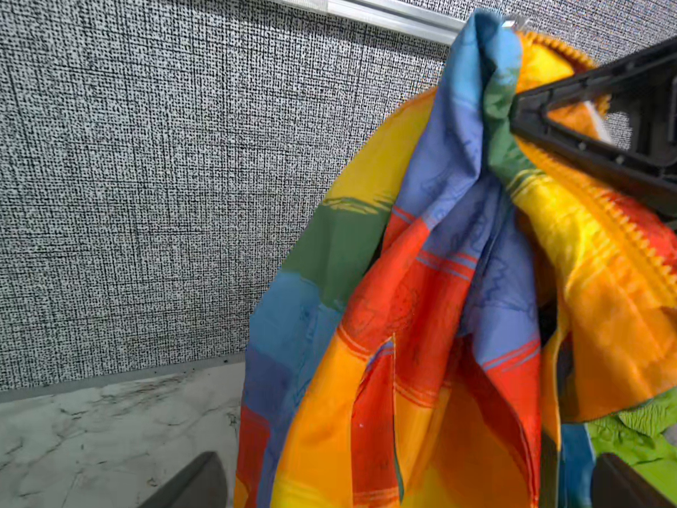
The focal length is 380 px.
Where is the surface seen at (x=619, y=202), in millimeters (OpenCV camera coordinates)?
(110, -19, 134)

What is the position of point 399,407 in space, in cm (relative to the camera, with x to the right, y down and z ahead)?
(2.5, 5.7, 15.0)

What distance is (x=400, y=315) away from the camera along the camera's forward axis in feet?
0.500

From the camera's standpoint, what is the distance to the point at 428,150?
0.156 meters

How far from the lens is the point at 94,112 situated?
472 mm

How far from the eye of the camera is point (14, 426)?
0.504m

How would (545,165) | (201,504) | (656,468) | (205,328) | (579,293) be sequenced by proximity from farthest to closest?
(205,328) → (656,468) → (545,165) → (579,293) → (201,504)

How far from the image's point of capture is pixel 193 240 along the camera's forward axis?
567 millimetres

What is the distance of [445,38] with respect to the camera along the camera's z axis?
474 millimetres

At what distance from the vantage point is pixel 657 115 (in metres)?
0.137

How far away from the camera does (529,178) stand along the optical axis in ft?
0.453

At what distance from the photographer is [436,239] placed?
158mm

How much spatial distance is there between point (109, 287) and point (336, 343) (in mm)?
515

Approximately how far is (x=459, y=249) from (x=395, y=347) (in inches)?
1.80

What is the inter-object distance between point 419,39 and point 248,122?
25.1 cm

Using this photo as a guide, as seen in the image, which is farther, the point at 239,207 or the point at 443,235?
the point at 239,207

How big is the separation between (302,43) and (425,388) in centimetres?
45.0

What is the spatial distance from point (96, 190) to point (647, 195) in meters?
0.551

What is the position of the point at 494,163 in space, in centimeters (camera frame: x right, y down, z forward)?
(6.5, -3.5, 15.0)

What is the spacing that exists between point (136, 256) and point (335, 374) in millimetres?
491

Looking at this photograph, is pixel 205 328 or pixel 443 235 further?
pixel 205 328

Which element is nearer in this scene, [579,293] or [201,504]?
[201,504]

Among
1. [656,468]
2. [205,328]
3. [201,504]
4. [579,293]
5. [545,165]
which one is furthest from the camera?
[205,328]
